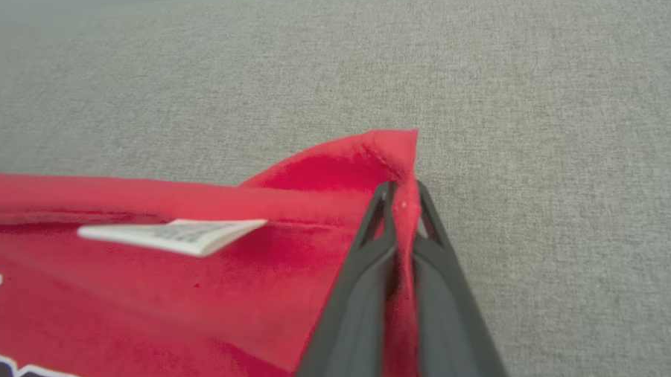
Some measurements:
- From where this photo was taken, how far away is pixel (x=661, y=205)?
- The scene depth at pixel (x=661, y=205) is 14.0 centimeters.
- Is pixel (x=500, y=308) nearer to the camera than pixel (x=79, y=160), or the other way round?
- Looking at pixel (x=79, y=160) and pixel (x=500, y=308), what sits nearer the lens is pixel (x=500, y=308).
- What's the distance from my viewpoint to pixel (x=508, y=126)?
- Pixel (x=508, y=126) lies at roughly 17.5 centimeters from the camera.
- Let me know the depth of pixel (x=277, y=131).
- From the viewpoint of this photo, pixel (x=277, y=131) is 20.7 centimeters away.
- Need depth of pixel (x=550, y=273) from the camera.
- Seen from the camera, pixel (x=550, y=273) lies at a depth of 14.1 centimeters.
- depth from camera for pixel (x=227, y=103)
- In camera coordinates, pixel (x=227, y=103) has a depth of 22.6 centimeters.
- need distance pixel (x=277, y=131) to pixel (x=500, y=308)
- A straight line from pixel (x=277, y=131) to pixel (x=500, y=308) would be 14.1 centimeters long.
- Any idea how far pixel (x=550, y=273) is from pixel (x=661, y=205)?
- The 3D distance between pixel (x=550, y=273) and pixel (x=661, y=205) comes to 6.0 centimeters.
